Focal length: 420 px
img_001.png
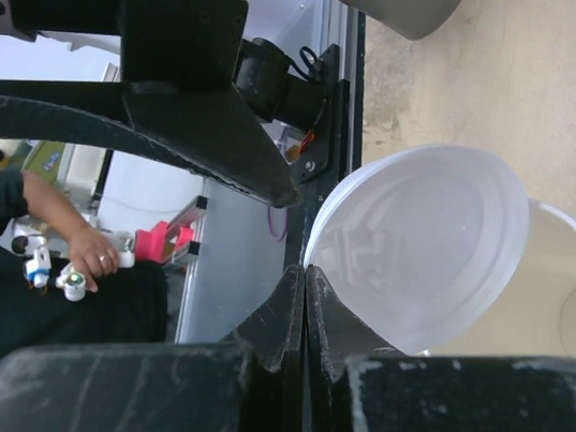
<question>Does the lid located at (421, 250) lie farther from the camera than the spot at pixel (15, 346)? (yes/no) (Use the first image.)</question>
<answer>No.</answer>
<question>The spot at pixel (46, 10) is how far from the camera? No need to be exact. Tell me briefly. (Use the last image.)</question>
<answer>I'd say 166 millimetres.</answer>
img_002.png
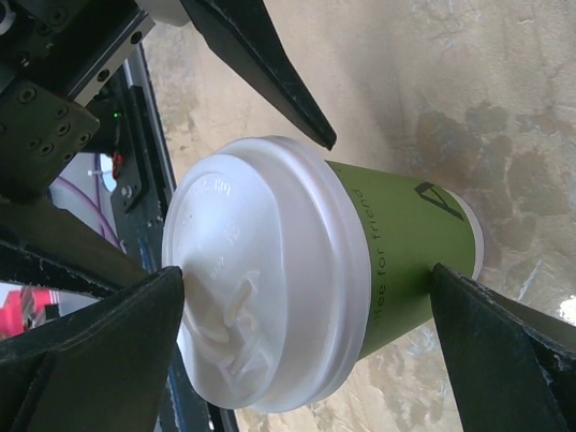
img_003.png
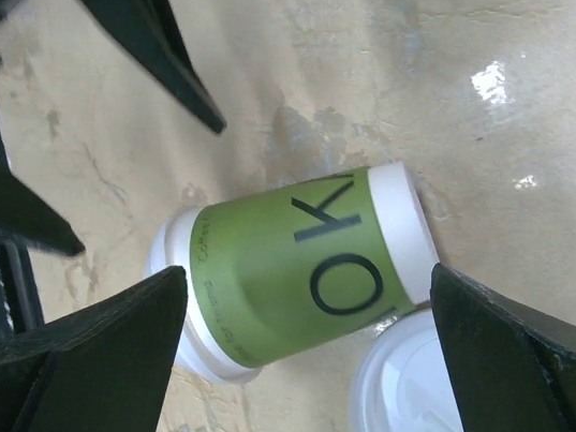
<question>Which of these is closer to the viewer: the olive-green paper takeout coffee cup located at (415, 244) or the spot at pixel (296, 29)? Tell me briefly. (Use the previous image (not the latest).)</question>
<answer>Going with the olive-green paper takeout coffee cup located at (415, 244).</answer>
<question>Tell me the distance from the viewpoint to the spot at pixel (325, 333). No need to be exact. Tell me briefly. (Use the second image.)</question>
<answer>The camera is 110 millimetres from the spot at pixel (325, 333).</answer>
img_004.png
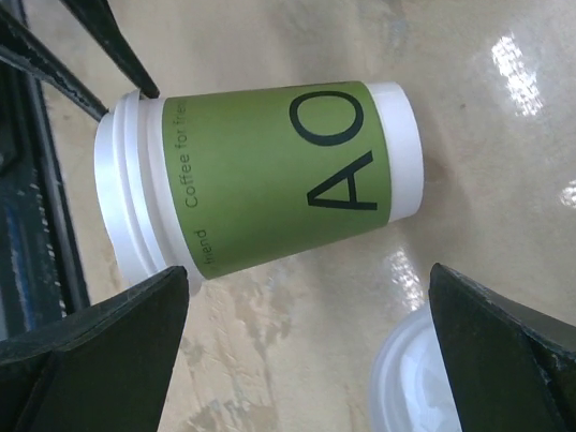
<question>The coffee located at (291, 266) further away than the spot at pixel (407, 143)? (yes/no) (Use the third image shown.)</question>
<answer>No.</answer>
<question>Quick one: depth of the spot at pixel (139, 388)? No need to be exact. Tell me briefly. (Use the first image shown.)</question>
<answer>Depth: 32 millimetres.</answer>
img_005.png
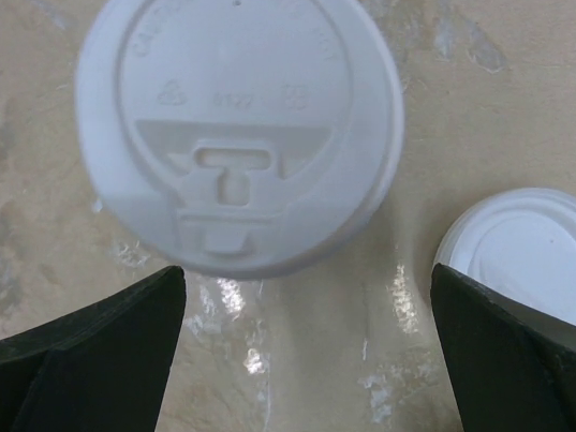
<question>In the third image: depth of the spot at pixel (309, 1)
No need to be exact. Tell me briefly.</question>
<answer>It's 241 millimetres away.</answer>
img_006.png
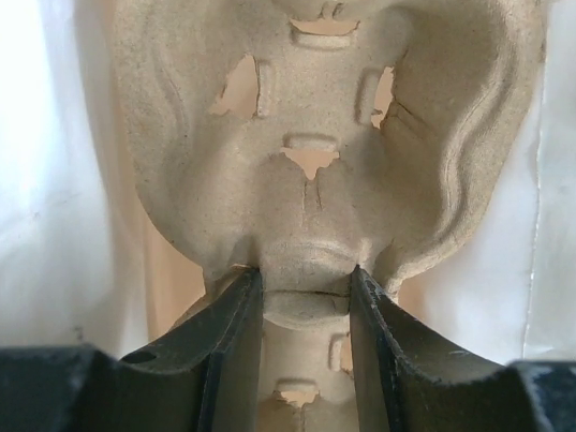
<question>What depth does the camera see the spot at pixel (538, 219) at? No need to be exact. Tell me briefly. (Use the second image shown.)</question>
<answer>Maybe 168 millimetres.</answer>
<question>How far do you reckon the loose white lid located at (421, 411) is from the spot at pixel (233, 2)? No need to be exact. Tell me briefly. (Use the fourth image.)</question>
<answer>They're about 292 millimetres apart.</answer>
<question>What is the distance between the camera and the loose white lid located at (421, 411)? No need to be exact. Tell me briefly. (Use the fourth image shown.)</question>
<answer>I'd say 201 millimetres.</answer>
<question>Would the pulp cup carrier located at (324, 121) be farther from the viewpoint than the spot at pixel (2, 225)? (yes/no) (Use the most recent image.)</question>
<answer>No.</answer>
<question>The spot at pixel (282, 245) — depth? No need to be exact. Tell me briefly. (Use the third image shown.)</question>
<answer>The camera is 168 millimetres from the spot at pixel (282, 245).</answer>
